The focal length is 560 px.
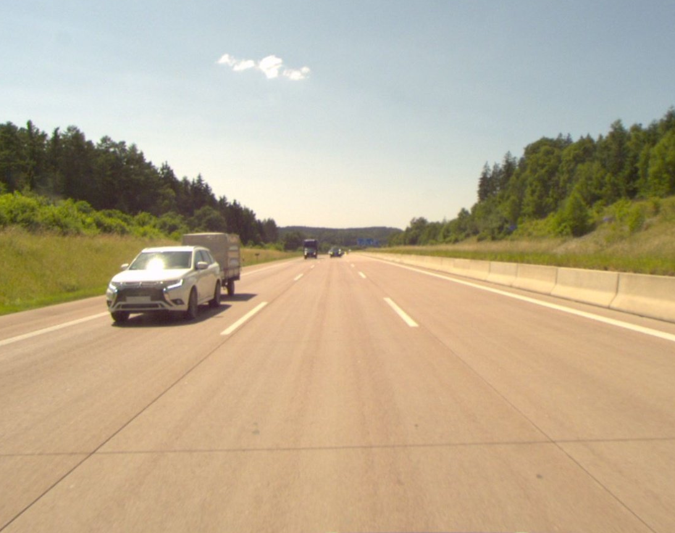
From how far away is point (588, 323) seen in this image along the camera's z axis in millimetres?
11198

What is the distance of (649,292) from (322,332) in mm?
6554

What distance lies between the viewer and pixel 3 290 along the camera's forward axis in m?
20.3

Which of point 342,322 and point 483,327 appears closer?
point 483,327

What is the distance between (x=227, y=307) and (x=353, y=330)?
6073 millimetres

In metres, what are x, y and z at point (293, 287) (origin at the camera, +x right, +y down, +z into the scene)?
(-1.84, 0.86, 23.31)

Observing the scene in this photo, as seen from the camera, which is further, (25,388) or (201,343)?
(201,343)

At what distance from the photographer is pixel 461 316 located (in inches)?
503

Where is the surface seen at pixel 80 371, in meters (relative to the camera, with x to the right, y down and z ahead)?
(-3.60, 1.47, 7.89)

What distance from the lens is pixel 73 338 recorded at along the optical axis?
11019 mm

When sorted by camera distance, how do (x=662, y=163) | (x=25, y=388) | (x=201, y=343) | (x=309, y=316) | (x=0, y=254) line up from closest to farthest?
1. (x=25, y=388)
2. (x=201, y=343)
3. (x=309, y=316)
4. (x=0, y=254)
5. (x=662, y=163)

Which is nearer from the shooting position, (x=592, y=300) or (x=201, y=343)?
(x=201, y=343)

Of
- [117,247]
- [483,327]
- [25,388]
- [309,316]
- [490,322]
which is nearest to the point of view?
[25,388]

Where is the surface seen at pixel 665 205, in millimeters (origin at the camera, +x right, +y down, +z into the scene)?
(40411, -7633, 69449)

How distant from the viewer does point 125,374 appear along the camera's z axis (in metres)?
7.70

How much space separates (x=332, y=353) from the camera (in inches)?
344

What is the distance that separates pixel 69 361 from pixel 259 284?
1707 centimetres

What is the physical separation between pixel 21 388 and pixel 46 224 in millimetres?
35213

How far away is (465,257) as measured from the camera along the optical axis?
2848 cm

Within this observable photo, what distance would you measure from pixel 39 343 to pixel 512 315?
9.79 meters

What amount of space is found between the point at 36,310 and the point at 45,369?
9598 mm

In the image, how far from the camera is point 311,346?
9563 millimetres

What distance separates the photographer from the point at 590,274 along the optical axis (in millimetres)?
14088
